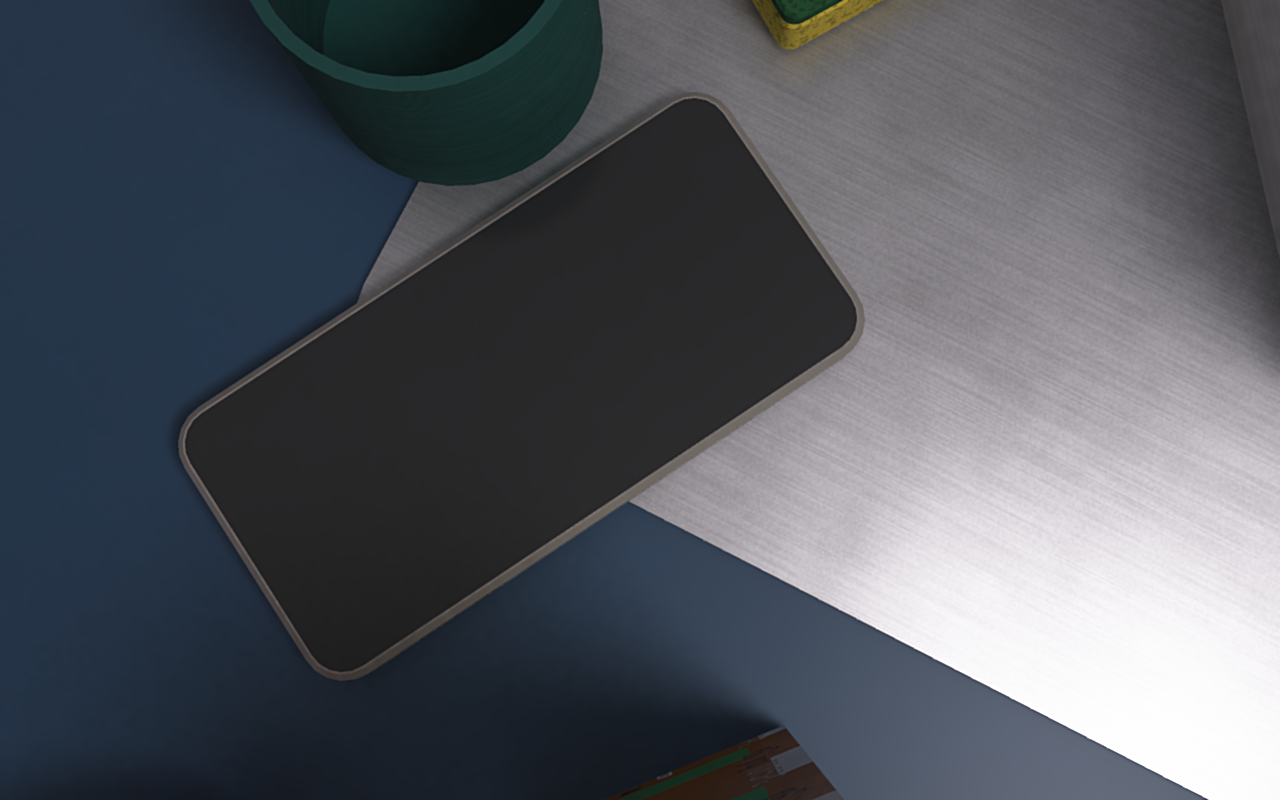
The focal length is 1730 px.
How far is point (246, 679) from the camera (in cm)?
41.0
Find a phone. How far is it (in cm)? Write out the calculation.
Location: (519, 385)
Edges: (246, 565), (793, 204)
Size in the image = sqrt((793 - 246)^2 + (565 - 204)^2) = 655 px
True size: about 15.3 cm
Depth = focal length * true size / size in the image = 1730 * 15.3 / 655 = 40.4 cm
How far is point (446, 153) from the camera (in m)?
0.389
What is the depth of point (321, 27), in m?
0.418
